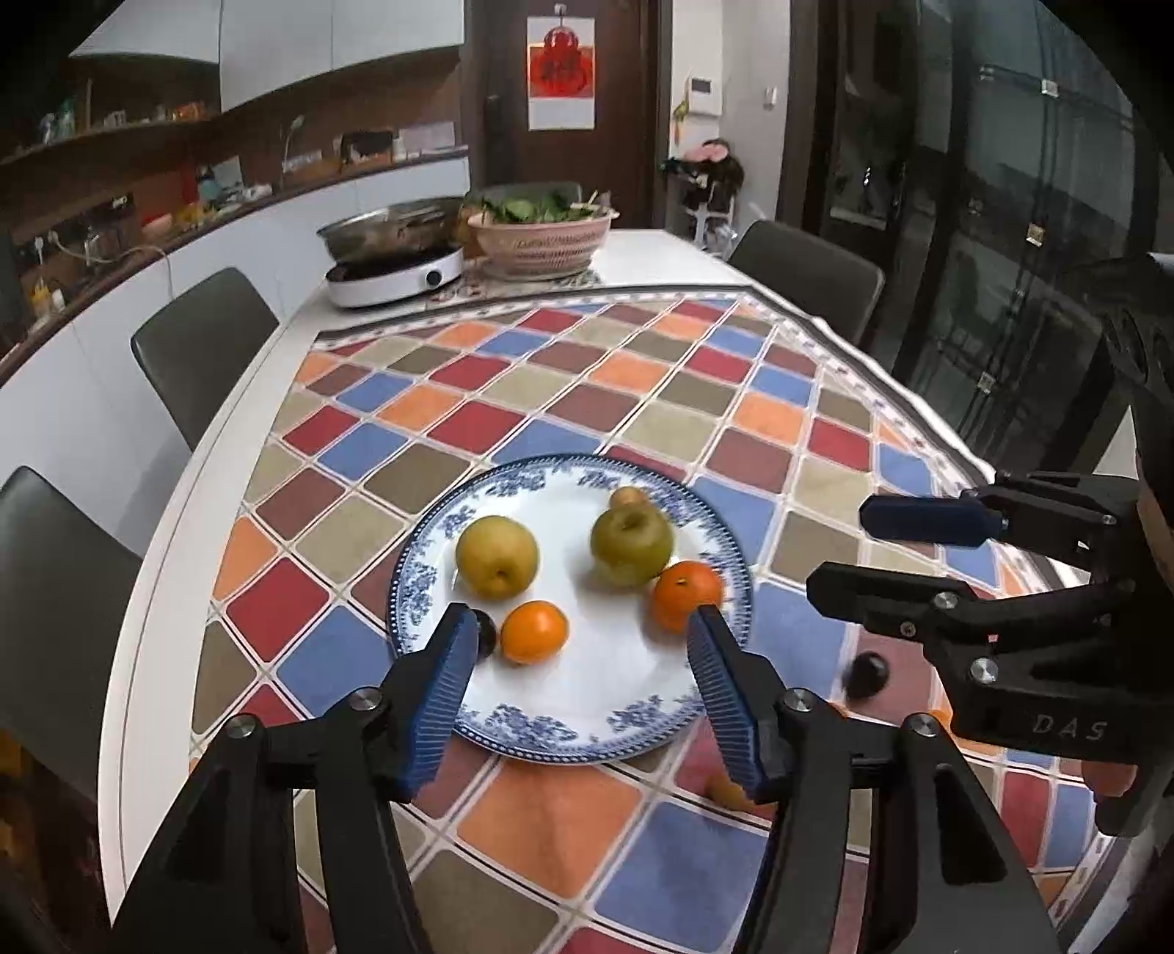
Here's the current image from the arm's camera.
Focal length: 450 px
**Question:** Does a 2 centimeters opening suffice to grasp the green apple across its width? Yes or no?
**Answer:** no

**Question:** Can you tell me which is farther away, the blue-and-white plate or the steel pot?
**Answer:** the steel pot

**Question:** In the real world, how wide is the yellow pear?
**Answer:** 4.7 centimeters

